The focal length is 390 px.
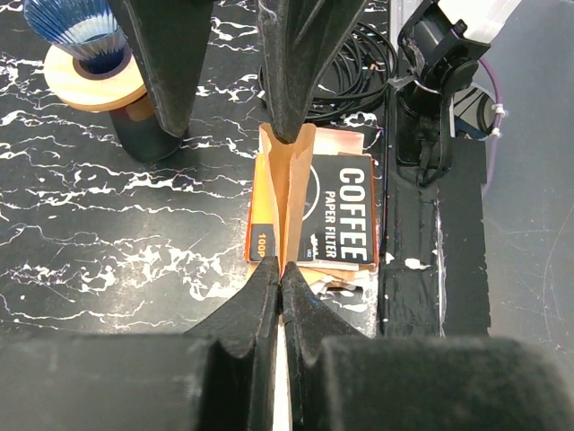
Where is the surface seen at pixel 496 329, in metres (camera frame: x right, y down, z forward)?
(0.232, 0.126, 0.427)

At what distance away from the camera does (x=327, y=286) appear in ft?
1.458

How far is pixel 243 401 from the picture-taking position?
0.170 ft

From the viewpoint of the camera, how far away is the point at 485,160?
506mm

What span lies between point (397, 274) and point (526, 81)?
0.351m

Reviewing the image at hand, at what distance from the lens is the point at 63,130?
0.537 m

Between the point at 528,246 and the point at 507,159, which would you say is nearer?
the point at 528,246

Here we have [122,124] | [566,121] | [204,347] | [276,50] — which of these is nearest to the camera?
[204,347]

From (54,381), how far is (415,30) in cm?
47.6

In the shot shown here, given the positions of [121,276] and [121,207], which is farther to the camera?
[121,207]

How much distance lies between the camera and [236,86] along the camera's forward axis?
0.558 metres

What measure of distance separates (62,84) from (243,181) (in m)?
0.223

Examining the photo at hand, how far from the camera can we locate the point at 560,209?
1.571 feet

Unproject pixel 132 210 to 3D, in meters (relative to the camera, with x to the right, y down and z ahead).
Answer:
(-0.196, -0.006, 0.490)

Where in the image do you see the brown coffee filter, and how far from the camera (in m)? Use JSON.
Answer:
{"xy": [286, 193], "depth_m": 0.137}

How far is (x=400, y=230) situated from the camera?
476 mm

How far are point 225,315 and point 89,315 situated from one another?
1.386 ft

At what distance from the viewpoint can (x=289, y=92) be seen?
149 millimetres
